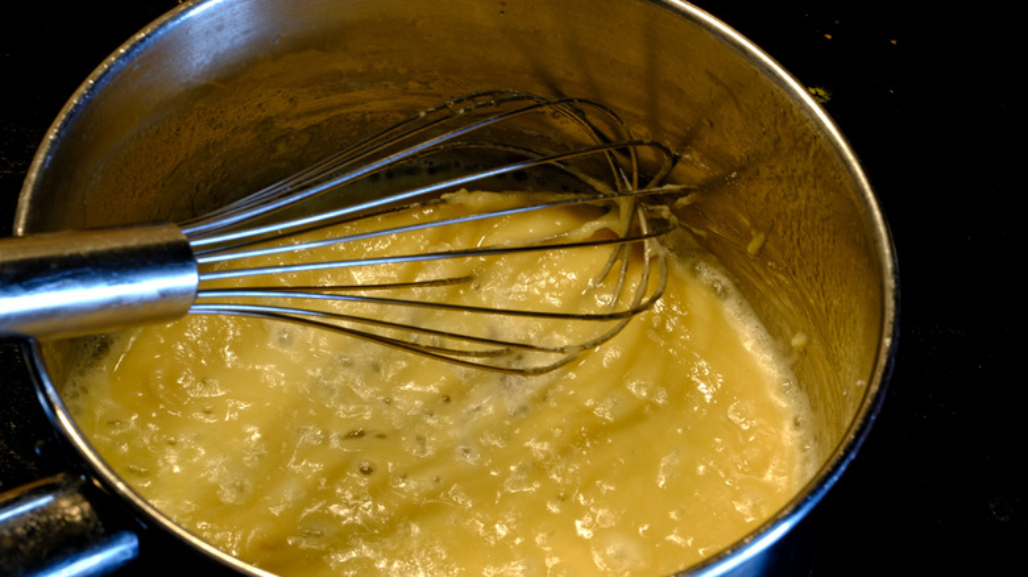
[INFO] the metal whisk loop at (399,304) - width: 6.0 cm
